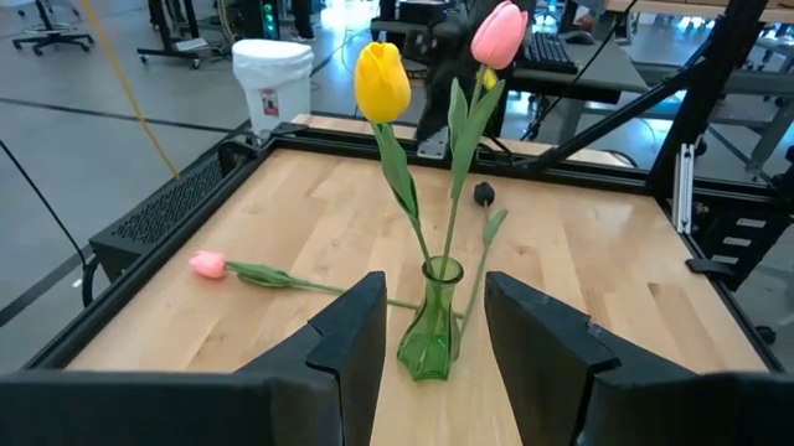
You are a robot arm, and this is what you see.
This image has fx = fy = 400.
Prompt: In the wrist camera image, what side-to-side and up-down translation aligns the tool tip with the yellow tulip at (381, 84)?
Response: left: 1 inch / up: 2 inches

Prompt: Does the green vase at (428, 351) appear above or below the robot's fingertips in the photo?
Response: below

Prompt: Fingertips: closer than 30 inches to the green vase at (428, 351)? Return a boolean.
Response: true

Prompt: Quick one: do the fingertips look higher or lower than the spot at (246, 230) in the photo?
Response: lower

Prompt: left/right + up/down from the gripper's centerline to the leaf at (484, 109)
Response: right: 2 inches / up: 1 inch

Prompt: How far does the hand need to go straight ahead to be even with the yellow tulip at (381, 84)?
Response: 5 inches

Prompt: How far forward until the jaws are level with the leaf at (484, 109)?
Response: 9 inches

